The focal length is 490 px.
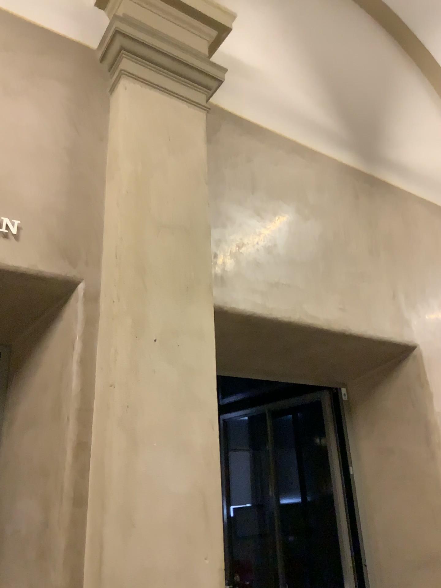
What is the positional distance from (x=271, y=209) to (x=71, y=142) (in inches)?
53.5

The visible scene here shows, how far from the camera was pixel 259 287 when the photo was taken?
2971mm

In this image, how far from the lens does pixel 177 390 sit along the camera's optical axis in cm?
219

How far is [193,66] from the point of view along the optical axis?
2.93 meters

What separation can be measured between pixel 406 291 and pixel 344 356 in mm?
807

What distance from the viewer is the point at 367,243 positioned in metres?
3.78

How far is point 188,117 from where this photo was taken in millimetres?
2873

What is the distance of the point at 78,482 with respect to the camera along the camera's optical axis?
78.4 inches

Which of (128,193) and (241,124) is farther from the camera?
(241,124)

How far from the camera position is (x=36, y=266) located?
2215 millimetres

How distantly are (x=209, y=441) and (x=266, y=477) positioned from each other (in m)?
2.82

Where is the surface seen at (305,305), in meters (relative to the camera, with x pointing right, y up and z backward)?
(0.55, -0.11, -3.14)

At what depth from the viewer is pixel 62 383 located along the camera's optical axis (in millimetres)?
2219

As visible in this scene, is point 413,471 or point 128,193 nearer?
point 128,193

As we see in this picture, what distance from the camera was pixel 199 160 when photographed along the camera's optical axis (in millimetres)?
2787

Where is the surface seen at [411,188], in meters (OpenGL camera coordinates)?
(1.76, 0.91, -4.47)

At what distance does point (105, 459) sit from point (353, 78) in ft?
13.8

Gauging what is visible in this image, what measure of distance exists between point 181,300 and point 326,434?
2059 millimetres

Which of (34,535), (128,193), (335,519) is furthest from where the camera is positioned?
(335,519)

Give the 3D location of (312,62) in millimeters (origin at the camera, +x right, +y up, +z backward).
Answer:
(826, 2009, -4336)

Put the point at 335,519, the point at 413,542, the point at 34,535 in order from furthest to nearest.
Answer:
1. the point at 335,519
2. the point at 413,542
3. the point at 34,535

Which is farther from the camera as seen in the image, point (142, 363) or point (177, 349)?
point (177, 349)

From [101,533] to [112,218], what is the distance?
4.47 feet
